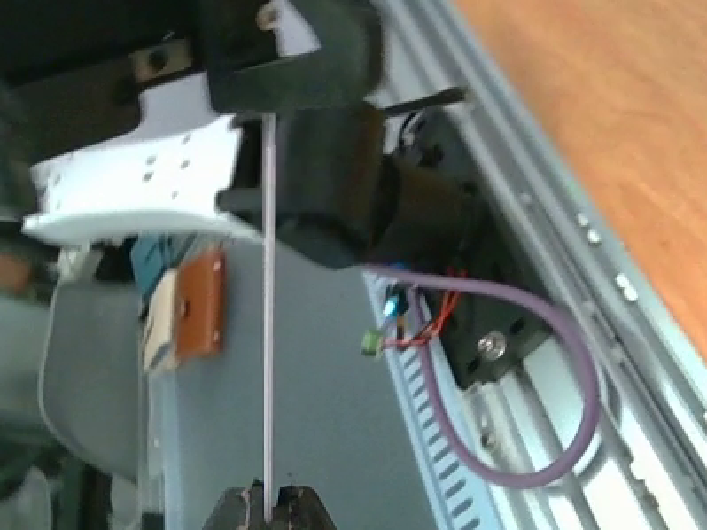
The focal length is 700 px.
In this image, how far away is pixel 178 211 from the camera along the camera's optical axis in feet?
1.247

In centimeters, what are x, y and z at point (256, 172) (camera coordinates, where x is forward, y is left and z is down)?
(35.8, 5.1, -4.7)

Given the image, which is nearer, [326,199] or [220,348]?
[326,199]

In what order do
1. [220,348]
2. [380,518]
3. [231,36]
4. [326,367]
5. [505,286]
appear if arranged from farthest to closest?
[220,348] > [326,367] > [380,518] > [505,286] > [231,36]

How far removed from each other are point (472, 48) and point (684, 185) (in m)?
0.204

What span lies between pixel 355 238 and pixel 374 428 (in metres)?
0.159

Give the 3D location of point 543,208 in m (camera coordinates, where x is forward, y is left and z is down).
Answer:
(0.396, -0.102, -0.031)

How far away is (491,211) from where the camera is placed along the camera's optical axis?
0.409 metres

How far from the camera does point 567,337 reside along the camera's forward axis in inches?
13.71

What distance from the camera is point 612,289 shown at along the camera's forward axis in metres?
0.347

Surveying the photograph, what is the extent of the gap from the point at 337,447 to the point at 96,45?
15.12 inches

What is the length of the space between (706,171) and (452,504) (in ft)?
0.684

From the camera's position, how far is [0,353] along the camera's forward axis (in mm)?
3007

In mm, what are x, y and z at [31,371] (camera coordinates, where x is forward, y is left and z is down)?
(3102, 1510, 500)

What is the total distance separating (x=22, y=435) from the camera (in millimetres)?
3212

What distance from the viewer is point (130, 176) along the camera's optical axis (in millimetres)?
405

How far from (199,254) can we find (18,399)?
2851 mm

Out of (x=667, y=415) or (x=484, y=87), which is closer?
(x=667, y=415)

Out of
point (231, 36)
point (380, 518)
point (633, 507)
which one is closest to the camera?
point (231, 36)

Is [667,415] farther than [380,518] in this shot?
No

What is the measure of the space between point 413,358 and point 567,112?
170 mm

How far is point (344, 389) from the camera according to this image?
50.6 cm

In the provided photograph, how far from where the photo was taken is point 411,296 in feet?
1.458
